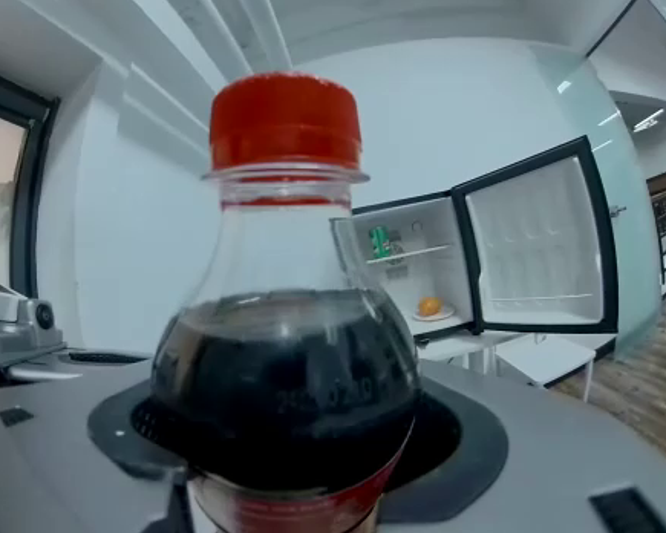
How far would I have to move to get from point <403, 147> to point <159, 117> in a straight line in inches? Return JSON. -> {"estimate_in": 47.4}
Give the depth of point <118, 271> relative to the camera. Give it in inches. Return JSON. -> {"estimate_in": 19.4}
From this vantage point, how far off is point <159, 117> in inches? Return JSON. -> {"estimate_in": 24.3}
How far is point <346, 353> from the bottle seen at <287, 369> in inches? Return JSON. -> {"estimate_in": 0.7}
